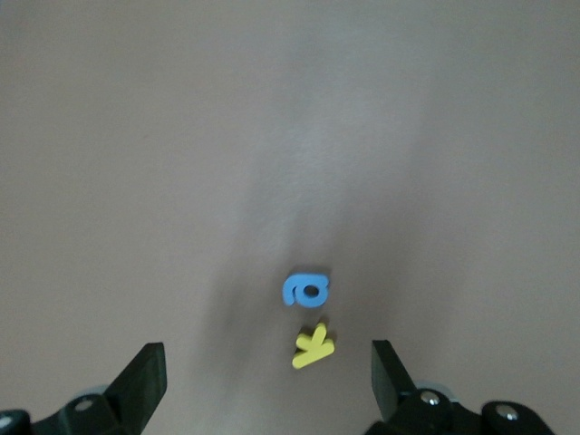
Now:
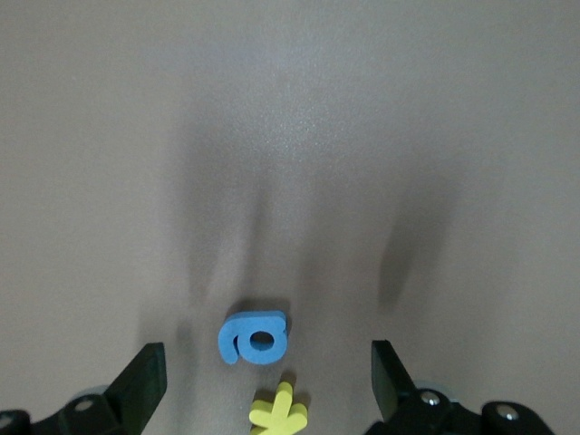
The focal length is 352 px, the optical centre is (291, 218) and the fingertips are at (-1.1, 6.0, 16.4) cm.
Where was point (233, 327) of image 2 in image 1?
[293, 281]
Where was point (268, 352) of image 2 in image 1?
[314, 299]
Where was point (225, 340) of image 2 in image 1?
[287, 289]
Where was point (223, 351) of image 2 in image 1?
[284, 296]
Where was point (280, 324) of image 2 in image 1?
[324, 282]
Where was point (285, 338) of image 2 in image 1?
[326, 291]
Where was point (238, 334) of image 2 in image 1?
[296, 286]
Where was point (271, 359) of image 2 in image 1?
[316, 304]
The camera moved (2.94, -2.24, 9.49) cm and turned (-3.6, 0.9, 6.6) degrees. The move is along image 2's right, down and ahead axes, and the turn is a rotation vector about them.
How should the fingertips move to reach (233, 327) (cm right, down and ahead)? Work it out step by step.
Same point in image 1: (293, 281)
Lens distortion: small
With the camera's turn undone = (293, 281) rotated by (3.6, -0.9, -6.6) degrees = (293, 258)
Disparity in y = 258 - 327 = -69 px
Pixels from centre = 258 - 218 = 40 px
Depth = (focal length * move down - pixels from centre * move ahead) / disparity = (352 * (-2.24) - 40 * 9.49) / (-69) = (-788.48 - 379.6) / (-69) = -1168.08 / (-69) = 16.9 cm
Right of the camera = (x - centre x) * depth / focal length = (233 - 291) * 16.9 / 352 = -2.8 cm
Down from the camera = (y - centre y) * depth / focal length = (327 - 218) * 16.9 / 352 = 5.2 cm
Offset = (right, down, depth) - fingertips = (-2.8, 5.2, 16.9) - (-1.1, 6.0, 16.4) = (-1.7, -0.8, 0.5) cm
Between the fingers? maybe
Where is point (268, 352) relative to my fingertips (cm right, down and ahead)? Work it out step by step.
Same point in image 1: (314, 299)
Lens distortion: small
With the camera's turn undone = (314, 299) rotated by (3.6, -0.9, -6.6) degrees = (316, 273)
Disparity in y = 273 - 352 = -79 px
Pixels from centre = 273 - 218 = 55 px
Depth = (focal length * move down - pixels from centre * move ahead) / disparity = (352 * (-2.24) - 55 * 9.49) / (-79) = (-788.48 - 521.95) / (-79) = -1310.43 / (-79) = 16.6 cm
Right of the camera = (x - centre x) * depth / focal length = (268 - 291) * 16.6 / 352 = -1.1 cm
Down from the camera = (y - centre y) * depth / focal length = (352 - 218) * 16.6 / 352 = 6.3 cm
Offset = (right, down, depth) - fingertips = (-1.1, 6.3, 16.6) - (-1.1, 6.0, 16.4) = (0.0, 0.3, 0.2) cm
Between the fingers? yes
